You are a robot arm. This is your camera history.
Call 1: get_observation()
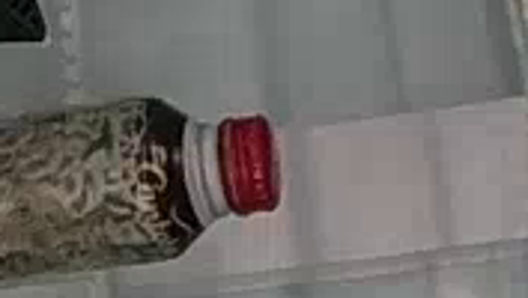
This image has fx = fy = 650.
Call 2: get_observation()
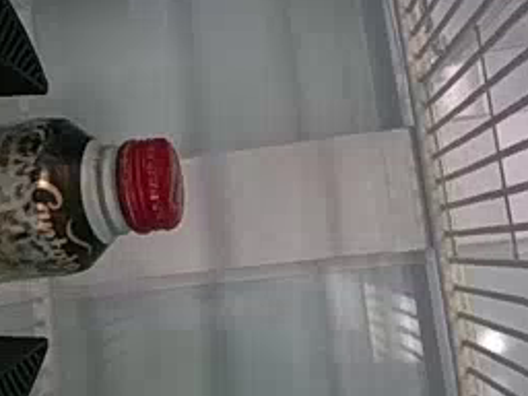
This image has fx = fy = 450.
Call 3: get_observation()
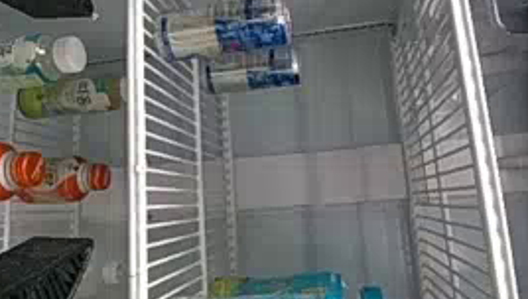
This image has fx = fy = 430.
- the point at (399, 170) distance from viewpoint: 0.656 metres
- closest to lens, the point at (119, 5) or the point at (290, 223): the point at (119, 5)
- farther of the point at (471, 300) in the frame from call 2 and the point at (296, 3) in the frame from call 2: the point at (296, 3) in the frame from call 2
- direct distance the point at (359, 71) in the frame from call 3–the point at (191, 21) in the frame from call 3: 0.361 metres
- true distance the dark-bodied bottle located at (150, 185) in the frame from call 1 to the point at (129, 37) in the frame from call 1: 0.226 metres
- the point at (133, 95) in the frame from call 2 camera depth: 0.338 metres
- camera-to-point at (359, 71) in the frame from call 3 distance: 0.693 metres
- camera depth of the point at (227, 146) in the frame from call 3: 0.697 metres
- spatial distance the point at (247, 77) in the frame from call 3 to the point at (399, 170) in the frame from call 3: 0.276 metres
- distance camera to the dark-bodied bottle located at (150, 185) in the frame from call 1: 0.229 metres
